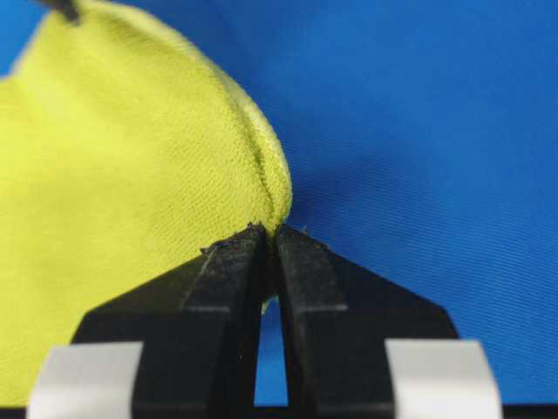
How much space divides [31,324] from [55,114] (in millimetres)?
90

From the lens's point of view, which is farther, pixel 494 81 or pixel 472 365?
pixel 494 81

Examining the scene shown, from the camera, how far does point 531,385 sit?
0.224 m

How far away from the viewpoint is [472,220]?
0.243 m

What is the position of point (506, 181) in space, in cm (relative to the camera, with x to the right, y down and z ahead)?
(10.0, -1.6, 24.6)

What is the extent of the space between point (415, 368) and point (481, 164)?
0.627 ft

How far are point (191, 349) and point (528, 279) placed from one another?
0.196m

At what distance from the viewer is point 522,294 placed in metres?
0.234

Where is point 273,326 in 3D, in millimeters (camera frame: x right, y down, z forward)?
(-1, 44, 231)

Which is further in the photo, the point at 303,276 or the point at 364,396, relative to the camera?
the point at 303,276

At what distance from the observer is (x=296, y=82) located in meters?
0.263

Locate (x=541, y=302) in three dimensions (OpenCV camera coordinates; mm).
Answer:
(109, 35, 232)

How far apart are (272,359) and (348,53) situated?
0.471 feet

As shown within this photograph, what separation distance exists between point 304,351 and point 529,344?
179 millimetres

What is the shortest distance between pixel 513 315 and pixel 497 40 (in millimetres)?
125

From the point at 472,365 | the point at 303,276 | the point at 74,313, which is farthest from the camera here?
the point at 74,313

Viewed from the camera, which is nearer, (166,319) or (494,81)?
(166,319)

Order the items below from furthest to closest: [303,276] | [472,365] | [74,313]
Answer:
[74,313] → [303,276] → [472,365]

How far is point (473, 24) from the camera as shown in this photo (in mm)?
263

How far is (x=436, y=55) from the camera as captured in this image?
26.2 centimetres

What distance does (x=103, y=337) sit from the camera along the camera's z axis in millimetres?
79

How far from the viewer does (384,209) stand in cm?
24.5

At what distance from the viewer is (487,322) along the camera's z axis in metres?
0.232
